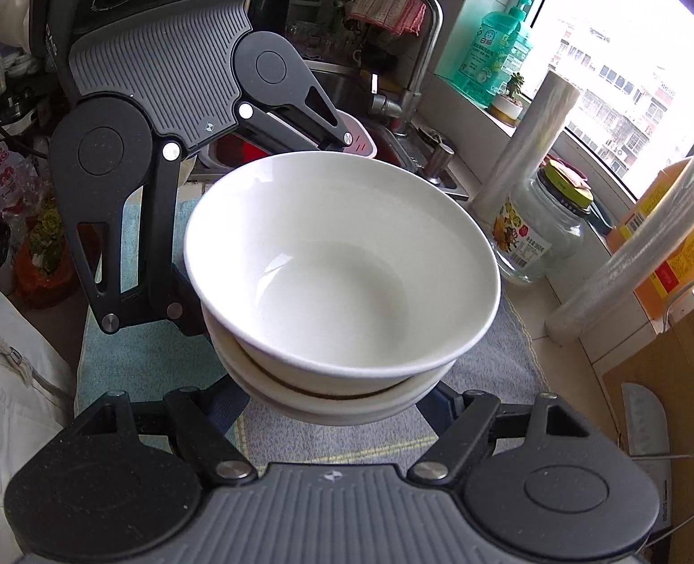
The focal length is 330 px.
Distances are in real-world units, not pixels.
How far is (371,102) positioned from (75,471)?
623mm

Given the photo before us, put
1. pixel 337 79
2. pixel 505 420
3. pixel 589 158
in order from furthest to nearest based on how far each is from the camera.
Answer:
pixel 337 79 > pixel 589 158 > pixel 505 420

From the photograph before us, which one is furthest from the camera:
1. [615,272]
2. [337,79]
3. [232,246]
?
[337,79]

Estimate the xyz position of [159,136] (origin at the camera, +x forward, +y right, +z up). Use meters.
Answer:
(0.103, -0.070, 0.056)

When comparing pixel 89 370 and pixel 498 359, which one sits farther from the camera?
pixel 498 359

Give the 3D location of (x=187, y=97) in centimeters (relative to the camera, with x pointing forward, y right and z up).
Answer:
(10.7, -6.2, 7.4)

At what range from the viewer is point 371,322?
13.6 cm

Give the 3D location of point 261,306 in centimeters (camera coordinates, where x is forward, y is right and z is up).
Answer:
(13.2, -3.5, -1.0)

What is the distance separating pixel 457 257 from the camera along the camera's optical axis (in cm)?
12.6

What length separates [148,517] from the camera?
0.114 ft

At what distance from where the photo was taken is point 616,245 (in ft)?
1.080

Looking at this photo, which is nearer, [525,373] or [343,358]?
[343,358]

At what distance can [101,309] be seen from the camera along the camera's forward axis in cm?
9.6

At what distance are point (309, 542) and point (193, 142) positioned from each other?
0.131m

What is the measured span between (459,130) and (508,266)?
1.156 ft

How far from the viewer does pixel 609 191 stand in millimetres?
409

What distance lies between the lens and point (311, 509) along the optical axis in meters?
0.043

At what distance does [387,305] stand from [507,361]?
0.751ft

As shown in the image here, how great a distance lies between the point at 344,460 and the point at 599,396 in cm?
34.7

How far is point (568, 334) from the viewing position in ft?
1.108

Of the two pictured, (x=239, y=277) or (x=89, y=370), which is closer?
(x=239, y=277)

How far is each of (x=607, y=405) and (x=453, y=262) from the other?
1.283 ft

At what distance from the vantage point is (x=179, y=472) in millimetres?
49
